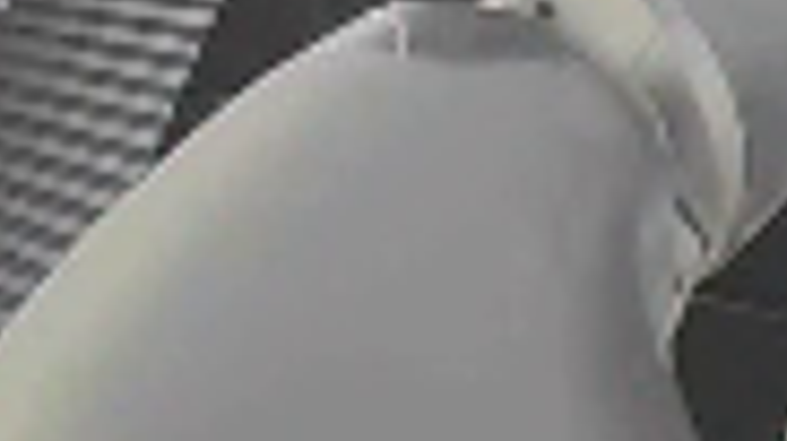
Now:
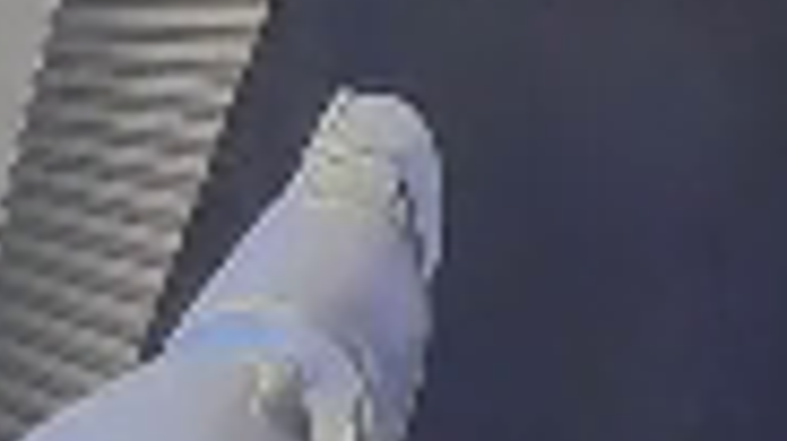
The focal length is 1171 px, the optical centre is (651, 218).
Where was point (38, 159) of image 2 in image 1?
out of view
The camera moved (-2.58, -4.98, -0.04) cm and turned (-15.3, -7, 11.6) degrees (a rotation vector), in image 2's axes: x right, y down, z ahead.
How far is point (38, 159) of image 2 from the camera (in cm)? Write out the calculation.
Match in image 1: out of view, so can't triangulate
Estimated depth ≈ 125.8 cm
